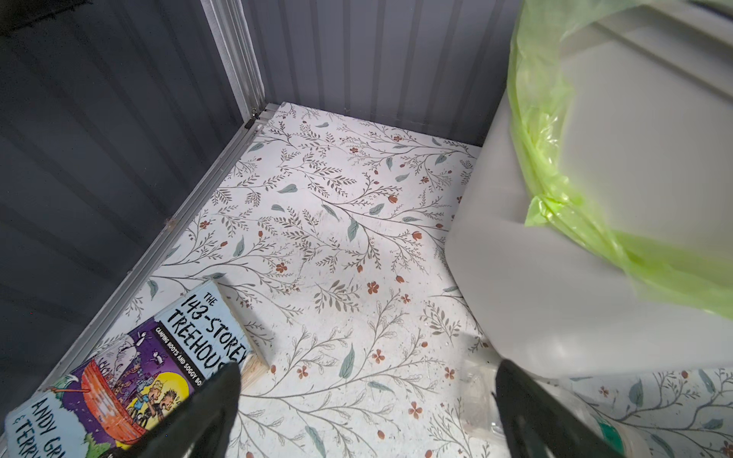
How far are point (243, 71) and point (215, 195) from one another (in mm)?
268

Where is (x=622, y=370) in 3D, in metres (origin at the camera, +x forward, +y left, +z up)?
(0.187, -0.186, -0.096)

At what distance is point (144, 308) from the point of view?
314mm

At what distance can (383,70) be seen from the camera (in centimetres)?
47.3

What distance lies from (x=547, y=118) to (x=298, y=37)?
0.468 meters

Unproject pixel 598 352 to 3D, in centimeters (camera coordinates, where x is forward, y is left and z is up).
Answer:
(18.3, -16.5, -8.2)

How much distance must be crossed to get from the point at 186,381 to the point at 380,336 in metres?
0.204

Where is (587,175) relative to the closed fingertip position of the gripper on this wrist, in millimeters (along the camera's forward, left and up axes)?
(48, -123, 79)

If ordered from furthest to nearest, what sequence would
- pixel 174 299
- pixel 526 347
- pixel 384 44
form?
pixel 384 44, pixel 174 299, pixel 526 347

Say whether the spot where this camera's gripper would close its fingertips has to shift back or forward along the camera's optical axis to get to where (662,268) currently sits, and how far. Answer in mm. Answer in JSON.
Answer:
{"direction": "forward", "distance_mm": 28}

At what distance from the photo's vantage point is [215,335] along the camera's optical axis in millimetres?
279

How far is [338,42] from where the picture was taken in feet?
1.491

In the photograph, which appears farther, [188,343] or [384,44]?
[384,44]

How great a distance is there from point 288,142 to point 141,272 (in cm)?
30.3

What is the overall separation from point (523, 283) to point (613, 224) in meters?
0.093

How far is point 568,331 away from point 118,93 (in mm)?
534

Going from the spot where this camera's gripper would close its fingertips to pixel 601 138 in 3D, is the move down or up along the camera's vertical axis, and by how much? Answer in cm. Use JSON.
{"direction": "up", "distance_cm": 9.5}

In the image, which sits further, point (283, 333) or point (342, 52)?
point (342, 52)

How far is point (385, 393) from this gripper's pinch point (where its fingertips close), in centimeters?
22.3

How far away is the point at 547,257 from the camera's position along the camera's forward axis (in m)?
0.184

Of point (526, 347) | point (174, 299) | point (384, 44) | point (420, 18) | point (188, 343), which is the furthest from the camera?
point (384, 44)

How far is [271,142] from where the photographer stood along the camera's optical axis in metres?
0.483

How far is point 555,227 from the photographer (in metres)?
0.168

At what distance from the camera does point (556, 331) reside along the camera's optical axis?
0.672 ft

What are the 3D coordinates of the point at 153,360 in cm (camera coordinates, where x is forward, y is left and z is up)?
(26.4, 21.9, -12.7)

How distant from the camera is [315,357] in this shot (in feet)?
0.975

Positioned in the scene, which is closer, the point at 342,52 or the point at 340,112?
the point at 342,52
